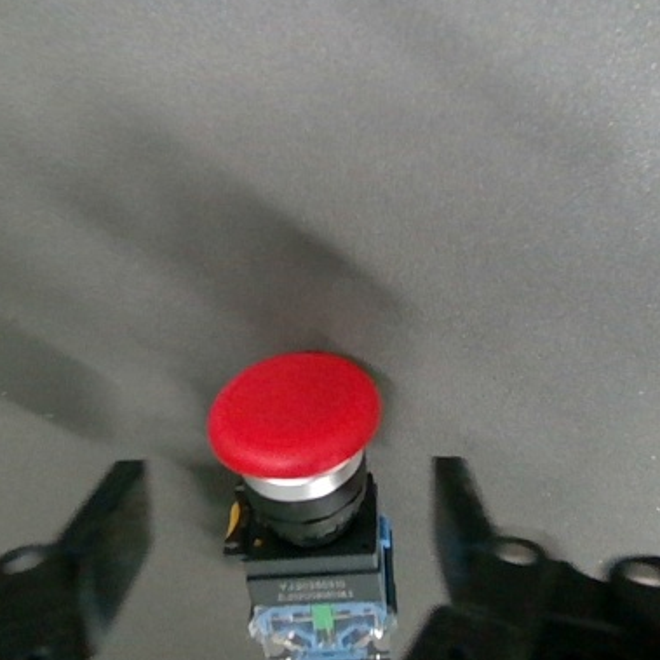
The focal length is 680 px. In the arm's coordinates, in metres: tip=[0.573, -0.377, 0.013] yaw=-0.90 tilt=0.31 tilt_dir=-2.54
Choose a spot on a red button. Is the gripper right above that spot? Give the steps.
Red button: at (295, 415)
Where the gripper would land: (292, 516)
Offset right in the picture ≈ 0.003 m
Offset up in the picture ≈ 0.032 m
Picture right, in the arm's axes = (cos(yaw), sin(yaw)) = (cos(-0.90), sin(-0.90)) = (0.622, -0.783)
Picture up, in the arm's axes = (-sin(yaw), cos(yaw)) = (0.783, 0.622)
Move = offset right × picture right + offset up × picture up = 0.003 × (0.622, -0.783) + 0.032 × (0.783, 0.622) = (0.027, 0.018) m
New position = tip + move = (0.573, -0.377) + (0.027, 0.018) = (0.600, -0.359) m
Distance to move = √(0.027² + 0.018²) = 0.032 m
Lined up (within 0.02 m)? 0.032 ≥ 0.02, so no
